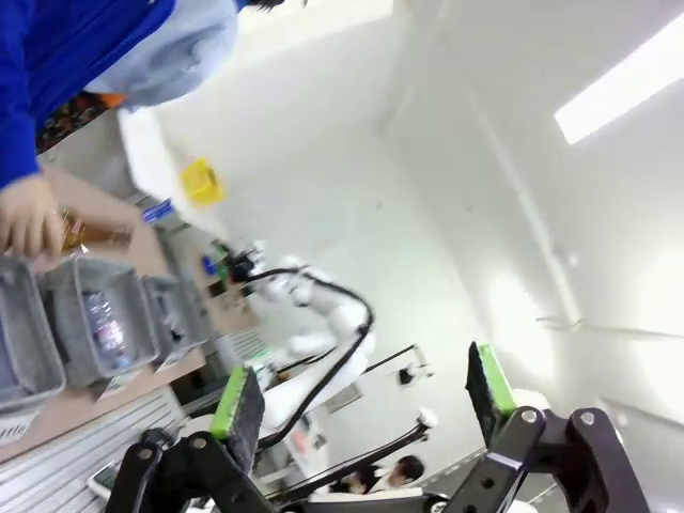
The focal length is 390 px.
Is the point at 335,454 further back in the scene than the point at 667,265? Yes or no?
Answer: yes
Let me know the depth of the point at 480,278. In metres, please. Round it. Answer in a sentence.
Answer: Along the camera's viewing axis, the point at 480,278 is 3.4m out.
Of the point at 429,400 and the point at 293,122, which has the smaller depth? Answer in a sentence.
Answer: Weighing the point at 429,400 against the point at 293,122 for camera distance, the nearer is the point at 293,122.
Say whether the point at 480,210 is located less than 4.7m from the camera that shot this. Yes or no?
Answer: yes
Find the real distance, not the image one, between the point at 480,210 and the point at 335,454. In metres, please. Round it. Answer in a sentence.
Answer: The vector from the point at 480,210 to the point at 335,454 has a length of 2.9m.
